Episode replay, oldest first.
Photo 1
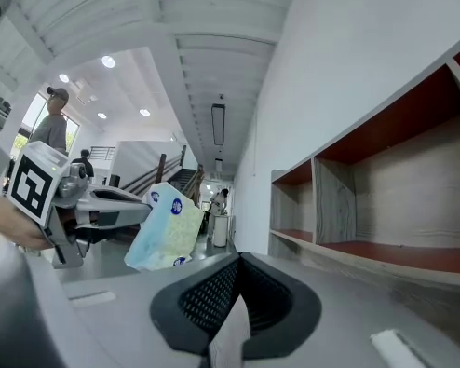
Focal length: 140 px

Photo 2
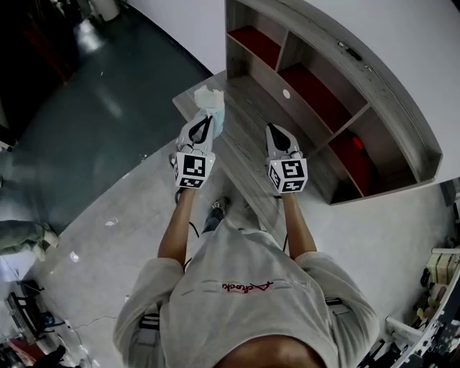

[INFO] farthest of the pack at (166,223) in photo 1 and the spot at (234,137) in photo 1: The spot at (234,137) in photo 1.
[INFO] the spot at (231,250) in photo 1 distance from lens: 293 centimeters.
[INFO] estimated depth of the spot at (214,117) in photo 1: 205 centimeters.
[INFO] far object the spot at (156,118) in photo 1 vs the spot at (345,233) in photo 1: The spot at (156,118) in photo 1.
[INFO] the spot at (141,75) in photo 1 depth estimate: 322 centimeters.
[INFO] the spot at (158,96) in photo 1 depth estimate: 414 centimeters.
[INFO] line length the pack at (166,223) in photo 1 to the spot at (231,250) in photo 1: 308 centimeters.
